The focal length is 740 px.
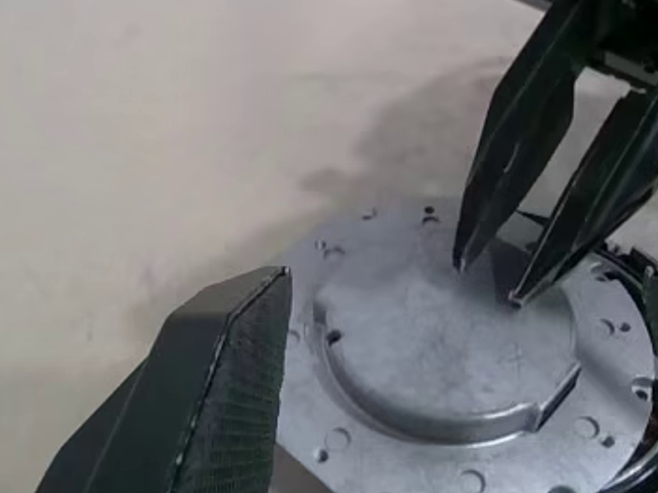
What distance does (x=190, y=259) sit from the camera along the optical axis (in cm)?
22.4

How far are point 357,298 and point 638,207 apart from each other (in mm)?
65

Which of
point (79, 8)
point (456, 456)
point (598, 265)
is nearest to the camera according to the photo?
point (456, 456)

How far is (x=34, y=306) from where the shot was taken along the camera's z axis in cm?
21.5

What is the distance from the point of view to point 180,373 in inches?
2.86

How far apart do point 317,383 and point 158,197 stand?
11.6cm

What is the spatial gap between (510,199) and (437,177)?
78mm

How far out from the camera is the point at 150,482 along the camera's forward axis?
0.206 feet

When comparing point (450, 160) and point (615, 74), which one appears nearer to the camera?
point (615, 74)

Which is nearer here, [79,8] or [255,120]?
[255,120]

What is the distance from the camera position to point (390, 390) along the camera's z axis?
5.64 inches

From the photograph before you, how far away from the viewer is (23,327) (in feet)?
0.689

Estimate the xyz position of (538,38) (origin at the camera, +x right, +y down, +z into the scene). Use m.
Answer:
(0.049, -0.049, 0.169)

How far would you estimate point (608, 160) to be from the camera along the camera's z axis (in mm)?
153

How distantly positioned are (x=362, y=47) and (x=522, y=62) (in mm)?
143

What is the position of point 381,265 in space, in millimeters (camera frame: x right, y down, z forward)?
(12, 4, 169)

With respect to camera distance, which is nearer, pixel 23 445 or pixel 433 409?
pixel 433 409

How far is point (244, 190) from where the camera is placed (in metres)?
0.245

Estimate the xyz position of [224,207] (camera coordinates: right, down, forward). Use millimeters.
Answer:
(-33, -13, 240)

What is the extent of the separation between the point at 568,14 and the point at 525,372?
8.4 cm

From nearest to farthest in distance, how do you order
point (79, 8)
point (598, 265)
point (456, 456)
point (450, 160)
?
point (456, 456) < point (598, 265) < point (450, 160) < point (79, 8)

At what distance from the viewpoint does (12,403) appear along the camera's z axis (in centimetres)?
19.2

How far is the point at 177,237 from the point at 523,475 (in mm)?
135
